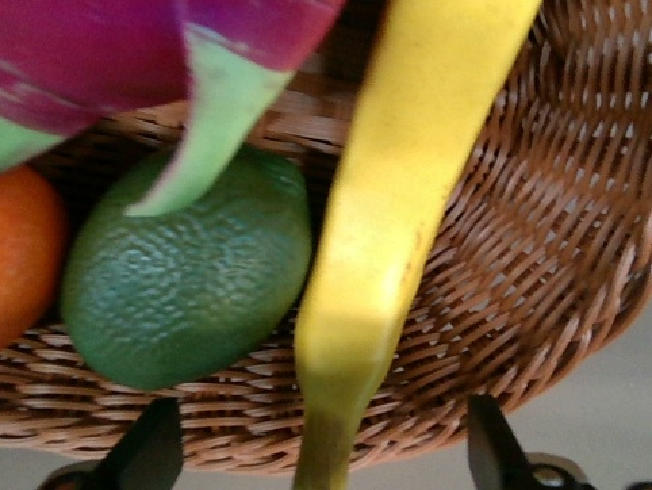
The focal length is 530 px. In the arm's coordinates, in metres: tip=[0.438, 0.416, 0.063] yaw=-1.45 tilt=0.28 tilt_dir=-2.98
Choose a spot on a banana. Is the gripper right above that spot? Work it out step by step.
Banana: pixel (425, 119)
Going straight down, the gripper lands at: (324, 408)
Gap right in the picture ≈ 0.028 m
Gap up in the picture ≈ 0.090 m
Picture right, in the arm's axes = (cos(yaw), sin(yaw)) = (cos(-1.45), sin(-1.45)) = (0.121, -0.993)
Picture up, in the arm's axes = (-sin(yaw), cos(yaw)) = (0.993, 0.121)
Move = gap right × picture right + gap up × picture up = 0.028 × (0.121, -0.993) + 0.090 × (0.993, 0.121) = (0.093, -0.017) m
Target = tip + move = (0.438, 0.416) + (0.093, -0.017) = (0.531, 0.399) m
Distance to move = √(0.093² + (-0.017)²) = 0.095 m
Lined up (within 0.02 m)? 0.095 ≥ 0.02, so no
